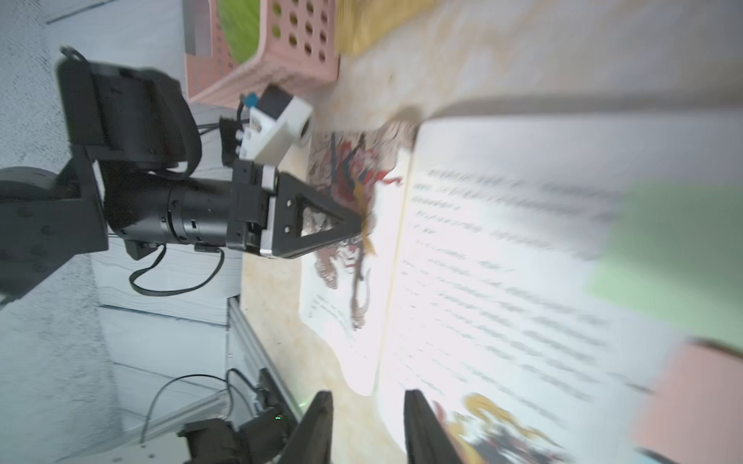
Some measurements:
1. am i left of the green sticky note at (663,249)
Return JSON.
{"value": true}
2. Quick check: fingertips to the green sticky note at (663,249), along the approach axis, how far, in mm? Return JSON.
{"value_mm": 38}
